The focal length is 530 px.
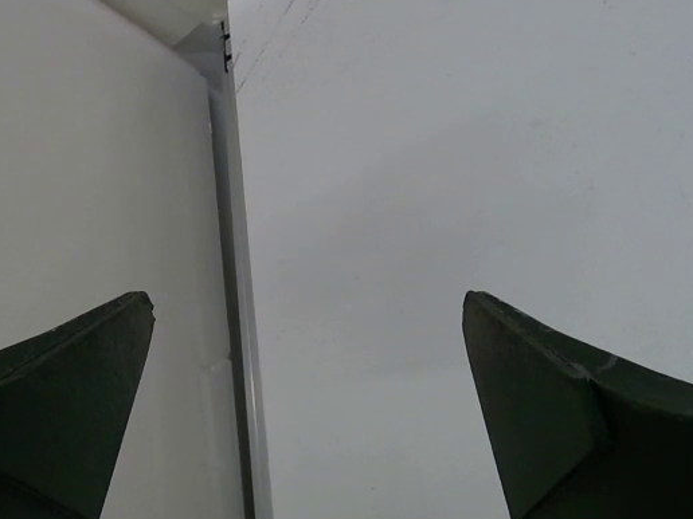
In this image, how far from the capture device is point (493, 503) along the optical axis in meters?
0.292

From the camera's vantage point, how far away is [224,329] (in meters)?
0.508

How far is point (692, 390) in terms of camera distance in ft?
0.265

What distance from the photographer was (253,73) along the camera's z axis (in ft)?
1.613

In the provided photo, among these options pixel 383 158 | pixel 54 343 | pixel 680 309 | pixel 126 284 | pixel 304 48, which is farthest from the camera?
pixel 304 48

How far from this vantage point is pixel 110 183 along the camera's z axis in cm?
44.9

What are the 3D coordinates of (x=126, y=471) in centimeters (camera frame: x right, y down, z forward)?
(-16.0, 15.4, 37.6)

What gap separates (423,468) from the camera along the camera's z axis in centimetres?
31.9

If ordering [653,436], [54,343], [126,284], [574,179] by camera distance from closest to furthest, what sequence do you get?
1. [653,436]
2. [54,343]
3. [574,179]
4. [126,284]

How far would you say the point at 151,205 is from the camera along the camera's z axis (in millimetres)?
480

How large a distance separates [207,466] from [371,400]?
180mm

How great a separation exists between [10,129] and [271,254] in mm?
221

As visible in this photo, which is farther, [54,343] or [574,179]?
[574,179]

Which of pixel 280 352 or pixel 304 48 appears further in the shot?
pixel 304 48

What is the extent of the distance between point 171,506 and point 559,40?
0.425 metres

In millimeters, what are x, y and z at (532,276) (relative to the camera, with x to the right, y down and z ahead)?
(106, 10, 305)

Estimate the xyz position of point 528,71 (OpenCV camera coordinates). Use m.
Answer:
(0.115, -0.119, 0.332)

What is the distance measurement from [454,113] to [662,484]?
32.0 centimetres

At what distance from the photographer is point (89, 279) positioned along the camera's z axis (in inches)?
15.76

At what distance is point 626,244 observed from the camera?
280 mm

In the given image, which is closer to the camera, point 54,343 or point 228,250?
point 54,343

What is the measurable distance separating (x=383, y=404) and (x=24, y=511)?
0.889 feet

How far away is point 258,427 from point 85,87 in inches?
13.23
